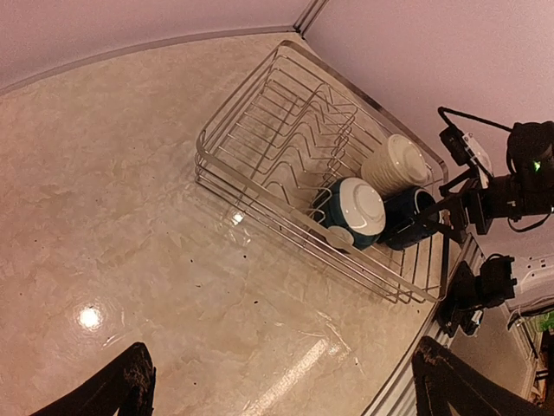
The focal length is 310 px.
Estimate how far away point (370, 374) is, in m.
0.407
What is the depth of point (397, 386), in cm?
41.7
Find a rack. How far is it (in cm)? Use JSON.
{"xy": [297, 129], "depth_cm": 54.7}
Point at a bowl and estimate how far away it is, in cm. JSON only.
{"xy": [349, 208], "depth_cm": 40.5}
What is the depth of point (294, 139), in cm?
53.5
